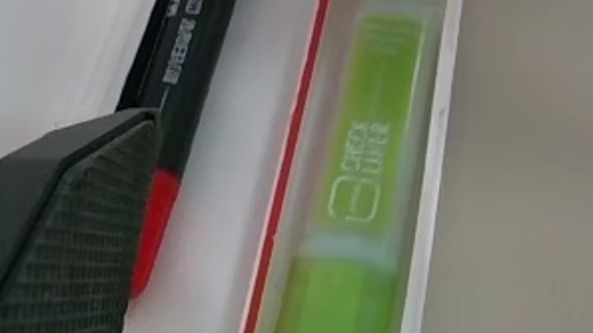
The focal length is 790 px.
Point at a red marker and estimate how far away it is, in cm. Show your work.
Location: (202, 2)
Opposite edges: (143, 83), (203, 101)
Apparent size = sqrt((203 - 143)^2 + (101 - 83)^2) = 63 px
Real size ≈ 1.6 cm
Depth = focal length * real size / apparent size = 790 * 1.6 / 63 = 20.1 cm
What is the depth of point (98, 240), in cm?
8.0
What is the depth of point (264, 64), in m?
0.221
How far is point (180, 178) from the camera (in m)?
0.204
